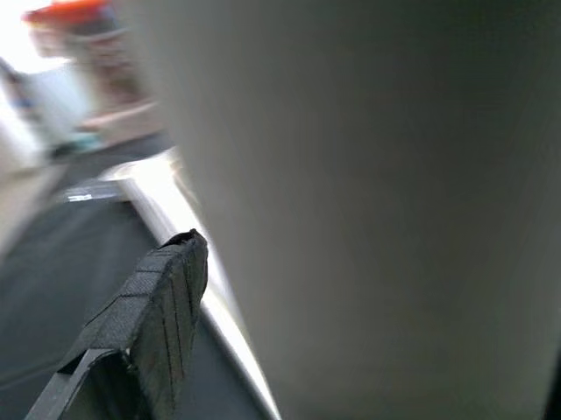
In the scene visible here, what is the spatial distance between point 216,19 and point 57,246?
0.498 meters

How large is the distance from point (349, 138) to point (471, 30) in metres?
0.025

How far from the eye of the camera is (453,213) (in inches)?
2.44

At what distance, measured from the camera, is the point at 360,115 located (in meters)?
0.066

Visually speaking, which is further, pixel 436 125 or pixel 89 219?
pixel 89 219

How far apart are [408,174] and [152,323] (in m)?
0.058

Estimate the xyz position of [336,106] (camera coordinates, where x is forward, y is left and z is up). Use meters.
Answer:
(0.069, -0.011, 0.019)

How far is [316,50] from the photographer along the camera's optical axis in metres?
0.064

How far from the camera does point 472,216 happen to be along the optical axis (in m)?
0.062

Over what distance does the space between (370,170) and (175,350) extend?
5.7 cm

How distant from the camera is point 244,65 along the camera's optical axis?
0.074m

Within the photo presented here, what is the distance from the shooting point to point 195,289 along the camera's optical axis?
95 millimetres

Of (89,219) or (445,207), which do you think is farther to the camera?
(89,219)

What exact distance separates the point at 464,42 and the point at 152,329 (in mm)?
76

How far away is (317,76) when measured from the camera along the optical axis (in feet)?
0.293

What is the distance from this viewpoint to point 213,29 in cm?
7.3

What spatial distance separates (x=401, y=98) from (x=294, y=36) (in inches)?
0.88

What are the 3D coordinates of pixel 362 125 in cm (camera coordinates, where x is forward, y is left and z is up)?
(6.6, -1.6, 1.5)

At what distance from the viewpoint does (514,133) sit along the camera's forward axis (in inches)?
2.24

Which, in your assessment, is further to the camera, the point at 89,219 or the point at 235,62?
the point at 89,219

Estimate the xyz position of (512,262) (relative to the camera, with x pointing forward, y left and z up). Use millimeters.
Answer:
(64, -42, -10)
